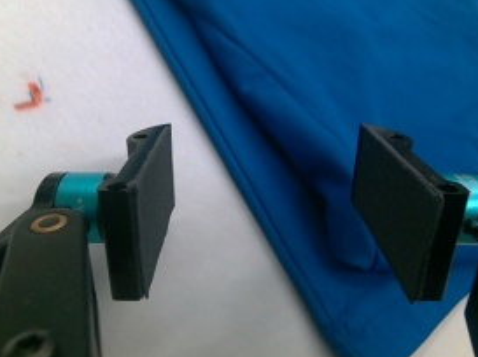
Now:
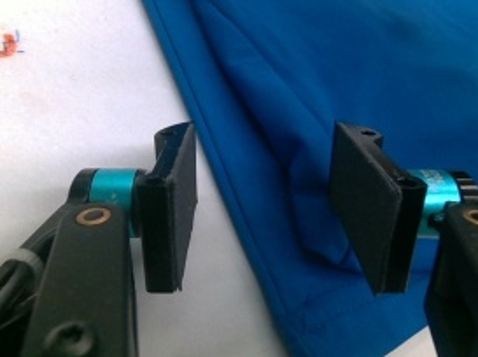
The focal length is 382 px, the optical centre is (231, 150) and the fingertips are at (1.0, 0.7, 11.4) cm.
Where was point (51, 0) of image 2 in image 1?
[65, 42]
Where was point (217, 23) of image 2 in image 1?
[225, 49]
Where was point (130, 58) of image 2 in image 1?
[148, 92]
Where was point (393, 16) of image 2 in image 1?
[377, 16]
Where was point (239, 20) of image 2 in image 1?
[243, 42]
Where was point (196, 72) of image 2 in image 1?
[211, 98]
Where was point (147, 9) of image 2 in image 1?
[157, 41]
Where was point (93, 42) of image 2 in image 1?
[112, 80]
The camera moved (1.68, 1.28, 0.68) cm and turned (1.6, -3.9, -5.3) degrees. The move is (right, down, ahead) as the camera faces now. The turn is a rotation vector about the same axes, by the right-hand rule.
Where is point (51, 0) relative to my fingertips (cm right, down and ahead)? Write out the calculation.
Match in image 1: (65, 42)
Lens distortion: small
Corrected for the turn = (65, 42) rotated by (-1.6, 3.9, 5.3) degrees = (106, 43)
Shift in x = 106 - 51 = 55 px
Pixels from centre = 106 - 231 = -125 px
Depth = (focal length * move right - pixels from centre * move ahead) / shift = (382 * 1.68 - (-125) * 0.68) / 55 = (641.76 - (-85)) / 55 = 726.76 / 55 = 13.2 cm
Right of the camera = (x - centre x) * depth / focal length = (51 - 231) * 13.2 / 382 = -6.2 cm
Down from the camera = (y - centre y) * depth / focal length = (0 - 150) * 13.2 / 382 = -5.2 cm
From the fingertips = (right, down, depth) - fingertips = (-6.2, -5.2, 13.2) - (1.0, 0.7, 11.4) = (-7.2, -5.9, 1.8) cm
Would the fingertips close on that exact spot? no
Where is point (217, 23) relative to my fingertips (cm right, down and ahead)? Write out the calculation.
Match in image 1: (225, 49)
Lens distortion: small
Corrected for the turn = (225, 49) rotated by (-1.6, 3.9, 5.3) degrees = (260, 61)
Shift in x = 260 - 217 = 43 px
Pixels from centre = 260 - 231 = 29 px
Depth = (focal length * move right - pixels from centre * move ahead) / shift = (382 * 1.68 - 29 * 0.68) / 43 = (641.76 - 19.72) / 43 = 622.04 / 43 = 14.5 cm
Right of the camera = (x - centre x) * depth / focal length = (217 - 231) * 14.5 / 382 = -0.5 cm
Down from the camera = (y - centre y) * depth / focal length = (23 - 150) * 14.5 / 382 = -4.8 cm
From the fingertips = (right, down, depth) - fingertips = (-0.5, -4.8, 14.5) - (1.0, 0.7, 11.4) = (-1.5, -5.5, 3.1) cm
Would the fingertips close on that exact spot? no
